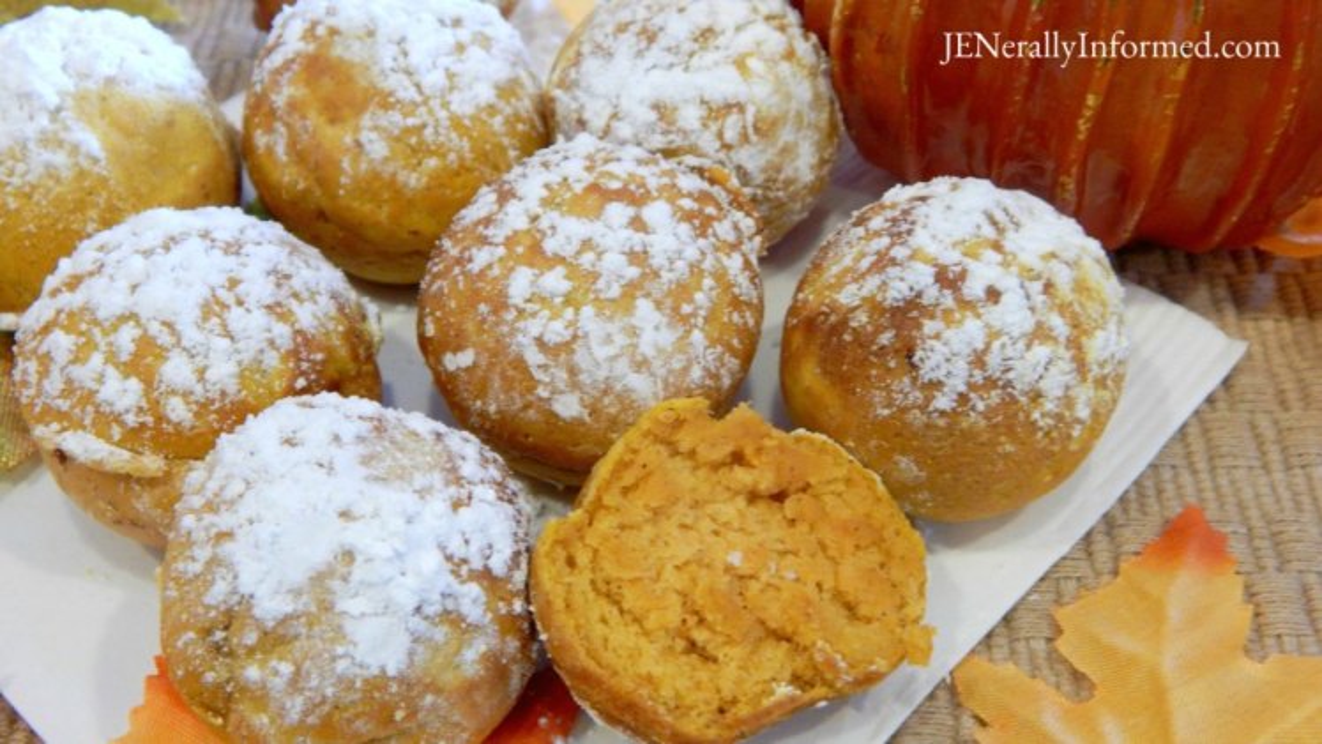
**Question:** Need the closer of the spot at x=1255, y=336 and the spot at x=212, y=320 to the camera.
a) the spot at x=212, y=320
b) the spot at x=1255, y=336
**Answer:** a) the spot at x=212, y=320

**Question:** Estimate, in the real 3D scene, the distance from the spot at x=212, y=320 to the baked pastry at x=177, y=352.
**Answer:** 0.6 cm

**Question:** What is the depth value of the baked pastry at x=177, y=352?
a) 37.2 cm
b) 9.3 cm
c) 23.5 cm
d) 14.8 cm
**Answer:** c) 23.5 cm

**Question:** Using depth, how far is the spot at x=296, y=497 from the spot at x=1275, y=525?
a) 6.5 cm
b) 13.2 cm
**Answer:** b) 13.2 cm

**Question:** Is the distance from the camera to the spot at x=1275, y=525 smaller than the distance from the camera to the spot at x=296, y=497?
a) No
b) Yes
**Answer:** a) No

